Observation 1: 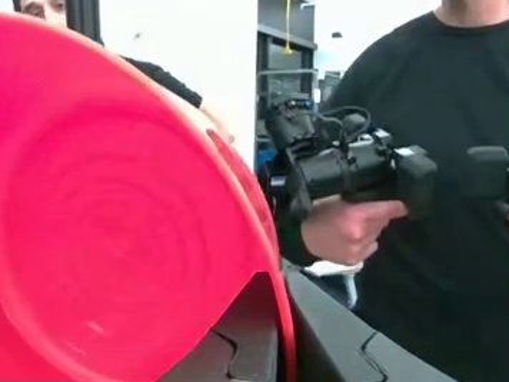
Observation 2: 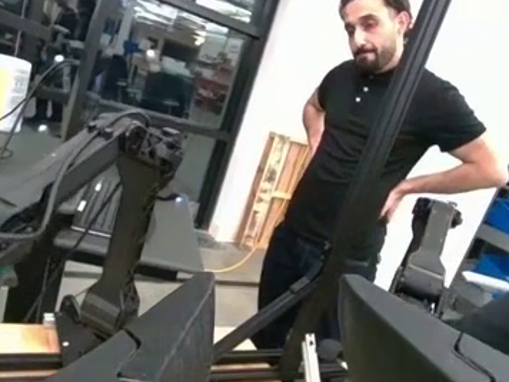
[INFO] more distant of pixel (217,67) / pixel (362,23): Pixel (217,67).
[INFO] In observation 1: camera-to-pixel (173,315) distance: 14.8 cm.
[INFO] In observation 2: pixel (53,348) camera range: 74.9 cm.
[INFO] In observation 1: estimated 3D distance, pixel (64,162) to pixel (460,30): 72.3 cm.
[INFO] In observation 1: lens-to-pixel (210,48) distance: 298.8 cm.
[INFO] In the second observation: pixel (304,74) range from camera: 355.3 cm.
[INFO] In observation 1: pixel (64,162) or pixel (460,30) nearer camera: Pixel (64,162).
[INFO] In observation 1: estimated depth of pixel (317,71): 482.0 cm.
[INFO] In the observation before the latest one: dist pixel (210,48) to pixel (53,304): 299.6 cm.
